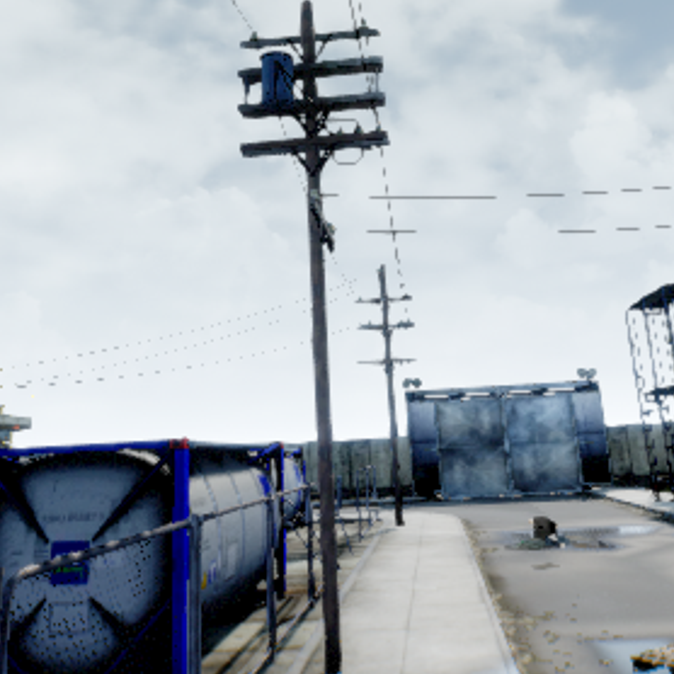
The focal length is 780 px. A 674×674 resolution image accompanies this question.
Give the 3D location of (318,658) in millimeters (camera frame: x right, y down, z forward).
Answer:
(-247, 4368, 11672)

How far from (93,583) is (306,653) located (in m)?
3.44

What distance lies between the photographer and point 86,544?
10335mm

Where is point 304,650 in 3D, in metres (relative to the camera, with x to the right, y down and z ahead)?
(-0.47, 4.44, 12.14)

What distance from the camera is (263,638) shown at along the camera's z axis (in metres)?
13.1

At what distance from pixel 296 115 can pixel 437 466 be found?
128ft

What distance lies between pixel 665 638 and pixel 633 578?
555cm

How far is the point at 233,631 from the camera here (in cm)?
1372

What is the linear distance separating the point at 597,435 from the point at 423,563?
2989cm

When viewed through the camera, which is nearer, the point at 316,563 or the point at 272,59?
the point at 272,59

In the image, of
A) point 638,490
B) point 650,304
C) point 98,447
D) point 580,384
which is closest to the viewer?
point 98,447

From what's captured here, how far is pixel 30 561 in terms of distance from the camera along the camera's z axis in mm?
10411

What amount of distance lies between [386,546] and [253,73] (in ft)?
52.9

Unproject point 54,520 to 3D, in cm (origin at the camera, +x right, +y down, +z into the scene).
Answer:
(-361, 225, 1046)

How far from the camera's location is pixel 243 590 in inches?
564

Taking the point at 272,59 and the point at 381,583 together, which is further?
the point at 381,583

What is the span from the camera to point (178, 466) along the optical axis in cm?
1033

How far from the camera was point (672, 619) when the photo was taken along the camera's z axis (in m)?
13.7

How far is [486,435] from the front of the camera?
47.9 meters

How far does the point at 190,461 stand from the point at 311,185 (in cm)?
442

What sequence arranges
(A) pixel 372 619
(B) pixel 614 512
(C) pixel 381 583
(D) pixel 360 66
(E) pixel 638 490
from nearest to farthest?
(D) pixel 360 66, (A) pixel 372 619, (C) pixel 381 583, (B) pixel 614 512, (E) pixel 638 490

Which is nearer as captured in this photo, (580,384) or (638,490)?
(638,490)

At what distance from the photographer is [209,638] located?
43.6 feet
